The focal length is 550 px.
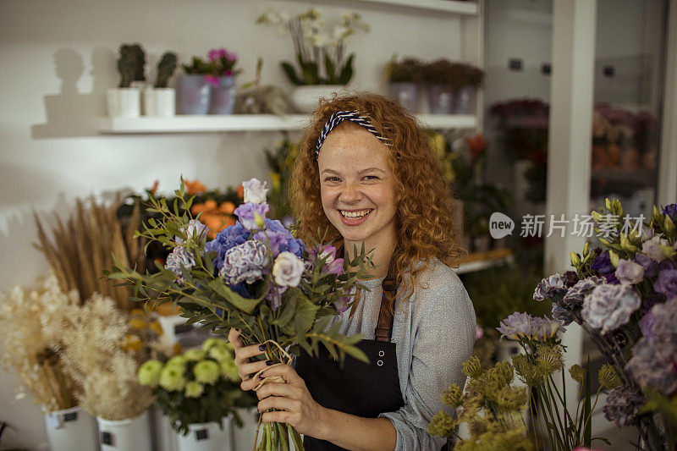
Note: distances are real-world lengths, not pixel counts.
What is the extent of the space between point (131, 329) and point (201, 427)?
1.62 feet

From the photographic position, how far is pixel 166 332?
2.34m

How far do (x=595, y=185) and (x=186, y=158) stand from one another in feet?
6.46

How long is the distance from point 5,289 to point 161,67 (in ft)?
3.66

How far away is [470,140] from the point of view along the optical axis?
10.5ft

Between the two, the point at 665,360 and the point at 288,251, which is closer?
the point at 665,360

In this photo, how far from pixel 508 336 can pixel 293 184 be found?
864 mm

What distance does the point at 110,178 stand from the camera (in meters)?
2.44

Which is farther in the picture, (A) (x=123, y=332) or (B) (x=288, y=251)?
(A) (x=123, y=332)

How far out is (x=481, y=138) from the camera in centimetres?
323

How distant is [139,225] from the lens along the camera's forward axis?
2.26 metres

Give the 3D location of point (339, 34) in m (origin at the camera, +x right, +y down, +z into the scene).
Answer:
(0.01, -0.96, 2.77)

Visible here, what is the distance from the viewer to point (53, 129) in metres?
2.30

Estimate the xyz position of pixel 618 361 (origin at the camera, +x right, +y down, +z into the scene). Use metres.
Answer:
(0.43, 0.21, 0.86)

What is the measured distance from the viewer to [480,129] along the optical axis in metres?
3.38

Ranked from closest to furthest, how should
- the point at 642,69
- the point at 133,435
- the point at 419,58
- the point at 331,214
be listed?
the point at 331,214 → the point at 133,435 → the point at 642,69 → the point at 419,58

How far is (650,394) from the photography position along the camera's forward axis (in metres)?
0.69

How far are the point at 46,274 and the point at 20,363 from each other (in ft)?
1.32

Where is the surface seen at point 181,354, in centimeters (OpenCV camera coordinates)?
(-66, 54, 231)

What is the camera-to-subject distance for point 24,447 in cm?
233

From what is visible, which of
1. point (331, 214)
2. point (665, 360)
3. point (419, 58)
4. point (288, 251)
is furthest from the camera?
point (419, 58)

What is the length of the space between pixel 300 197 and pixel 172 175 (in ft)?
4.04

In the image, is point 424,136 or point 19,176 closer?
point 424,136
